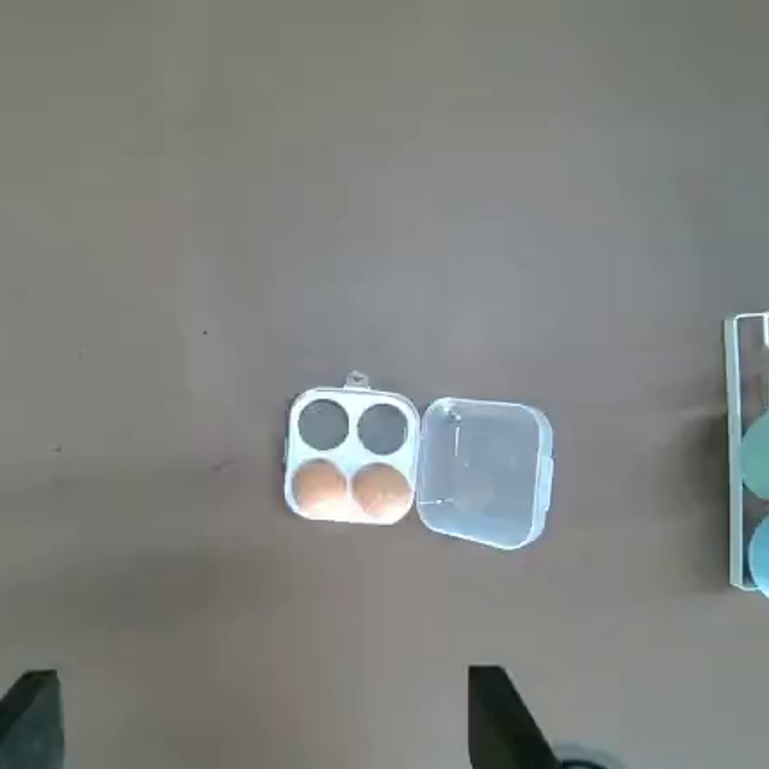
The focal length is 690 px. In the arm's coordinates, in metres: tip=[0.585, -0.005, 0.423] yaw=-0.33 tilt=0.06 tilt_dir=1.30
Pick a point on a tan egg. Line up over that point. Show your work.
Tan egg: pixel (383, 490)
Going straight down, the gripper lands at: (301, 474)
Gap right in the image ~ 0.063 m
Gap up in the image ~ -0.012 m
Image right, in the arm's axes = (cos(yaw), sin(yaw)) = (cos(-0.33), sin(-0.33)) = (0.946, -0.324)
Image up, in the arm's axes = (-sin(yaw), cos(yaw)) = (0.324, 0.946)
Move = gap right * image right + gap up * image up = 0.063 * (0.946, -0.324) + (-0.012) * (0.324, 0.946) = (0.056, -0.032) m
Goal = tip + move = (0.585, -0.005) + (0.056, -0.032) = (0.641, -0.037) m
Length of the move = sqrt(0.056**2 + (-0.032)**2) = 0.064 m
Lined up before the move (within 0.02 m)? 0.064 >= 0.02, so no
